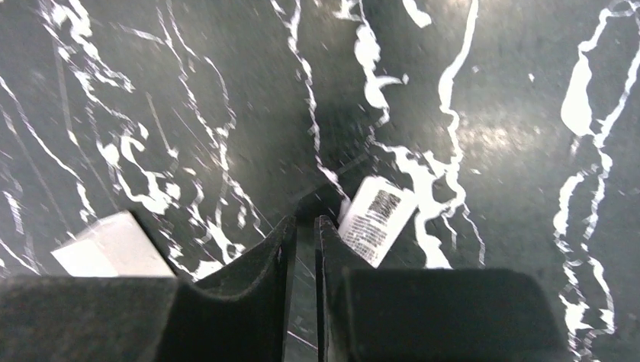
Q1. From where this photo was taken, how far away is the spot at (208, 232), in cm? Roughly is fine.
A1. Around 17 cm

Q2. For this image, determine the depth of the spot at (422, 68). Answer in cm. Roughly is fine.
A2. Around 12 cm

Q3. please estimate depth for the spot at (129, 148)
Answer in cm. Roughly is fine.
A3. Around 15 cm

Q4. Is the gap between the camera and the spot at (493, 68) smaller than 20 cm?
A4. Yes

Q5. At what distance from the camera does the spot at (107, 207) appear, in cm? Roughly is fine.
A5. Around 17 cm

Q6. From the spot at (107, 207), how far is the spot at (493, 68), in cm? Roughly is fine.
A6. Around 19 cm

